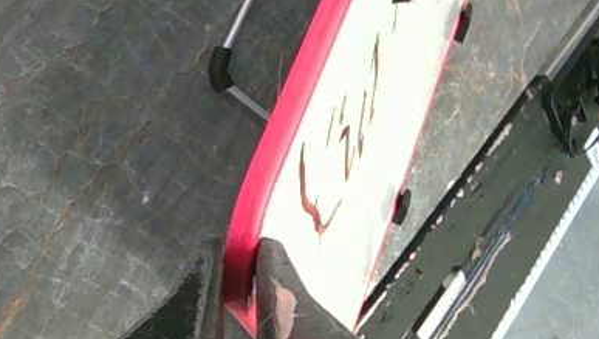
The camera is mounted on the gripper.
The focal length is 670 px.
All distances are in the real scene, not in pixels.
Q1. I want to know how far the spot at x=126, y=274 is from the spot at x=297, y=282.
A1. 24.5 centimeters

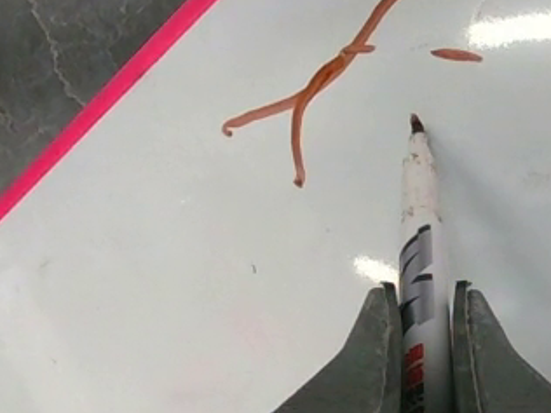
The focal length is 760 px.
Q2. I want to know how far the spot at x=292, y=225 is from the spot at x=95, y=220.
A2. 7.2 centimeters

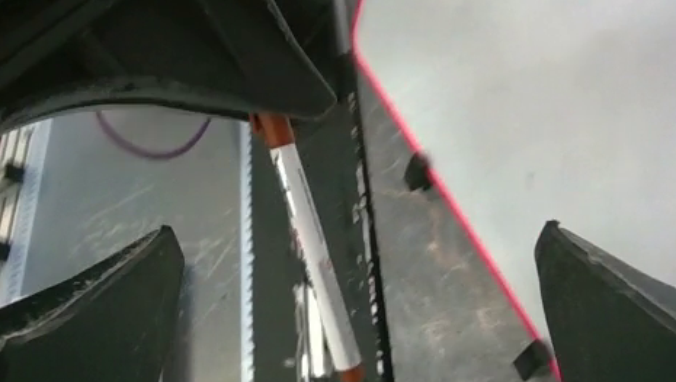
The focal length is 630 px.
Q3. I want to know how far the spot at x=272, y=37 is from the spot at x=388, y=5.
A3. 25.3 centimeters

